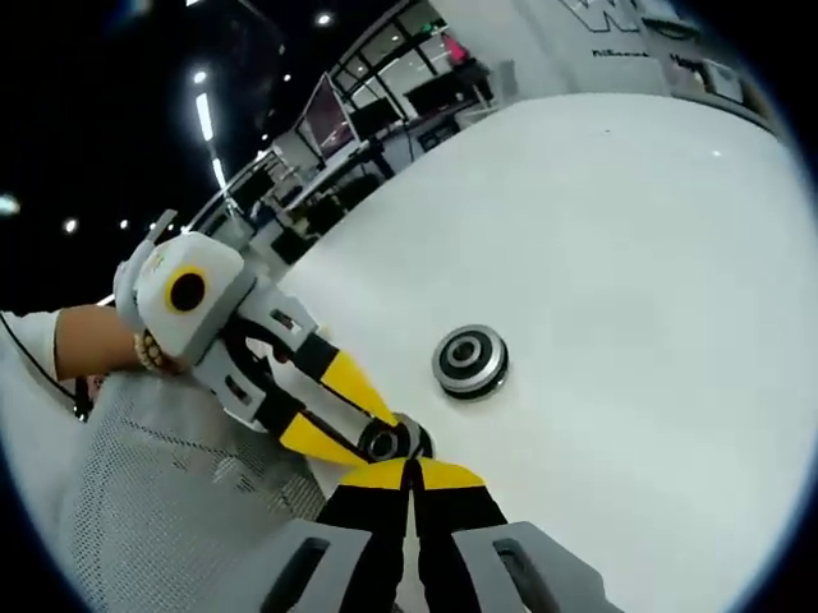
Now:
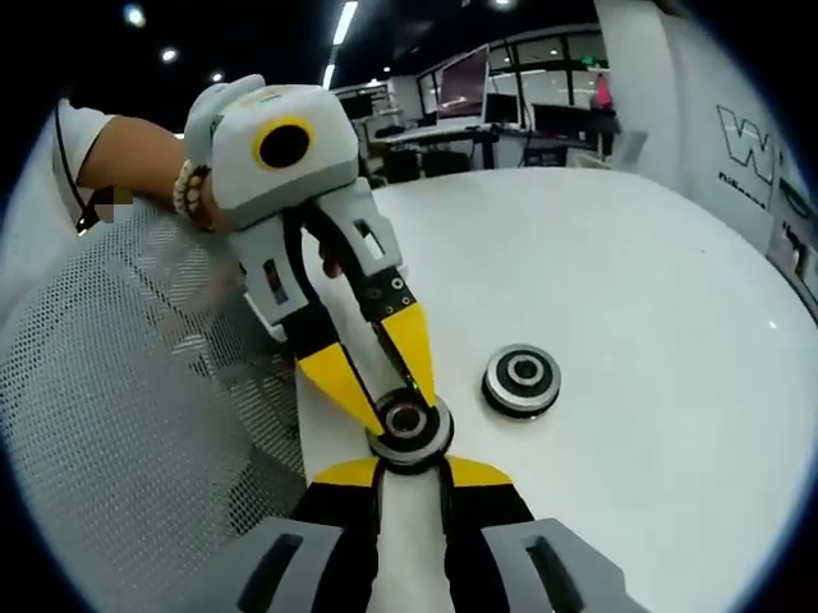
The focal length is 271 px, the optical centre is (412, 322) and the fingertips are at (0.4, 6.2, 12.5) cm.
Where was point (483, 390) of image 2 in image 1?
[440, 386]
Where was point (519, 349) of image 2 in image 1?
[453, 336]
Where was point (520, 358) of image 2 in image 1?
[456, 343]
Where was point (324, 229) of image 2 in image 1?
[256, 331]
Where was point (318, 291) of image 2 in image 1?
[278, 379]
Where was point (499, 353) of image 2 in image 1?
[438, 348]
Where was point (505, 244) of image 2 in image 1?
[416, 246]
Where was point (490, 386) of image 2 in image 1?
[441, 381]
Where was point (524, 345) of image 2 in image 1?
[454, 330]
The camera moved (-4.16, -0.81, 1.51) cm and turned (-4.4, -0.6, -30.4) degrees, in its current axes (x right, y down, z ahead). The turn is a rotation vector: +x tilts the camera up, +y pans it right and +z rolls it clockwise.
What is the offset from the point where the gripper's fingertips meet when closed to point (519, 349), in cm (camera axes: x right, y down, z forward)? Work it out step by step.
In image 1: (453, 336)
Lens distortion: too large to triangulate
Depth: about 14.3 cm
Right of the camera: about 6.0 cm
Down from the camera: about 1.5 cm
From the fingertips = (right, down, depth) - fingertips = (6.0, 1.5, 14.3) - (0.4, 6.2, 12.5) = (5.6, -4.7, 1.8) cm
Between the fingers? no
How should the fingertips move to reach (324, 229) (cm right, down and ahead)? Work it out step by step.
In image 1: (256, 331)
Lens distortion: too large to triangulate
Depth: about 13.2 cm
Right of the camera: about -4.7 cm
Down from the camera: about -5.0 cm
From the fingertips = (right, down, depth) - fingertips = (-4.7, -5.0, 13.2) - (0.4, 6.2, 12.5) = (-5.1, -11.2, 0.7) cm
Between the fingers? no
